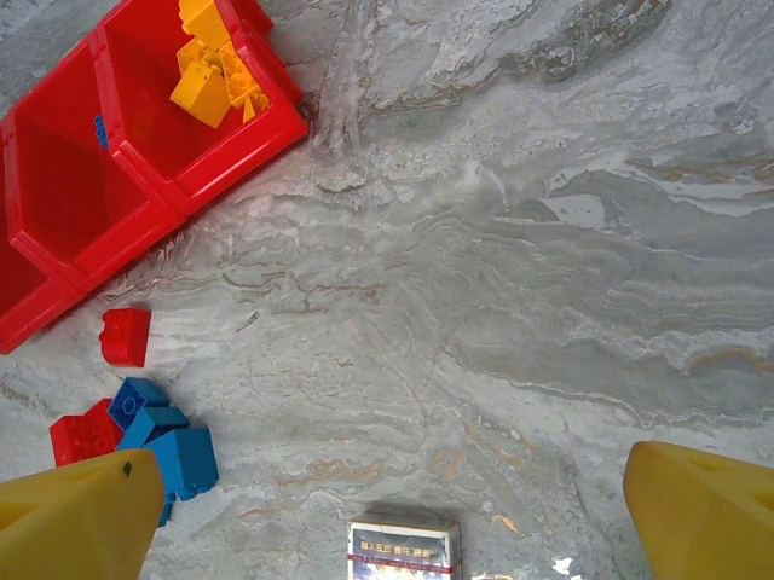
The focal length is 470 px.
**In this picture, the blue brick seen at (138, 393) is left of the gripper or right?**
left

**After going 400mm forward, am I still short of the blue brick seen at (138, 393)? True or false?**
false

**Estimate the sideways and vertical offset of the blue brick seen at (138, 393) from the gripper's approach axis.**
left: 189mm, down: 149mm

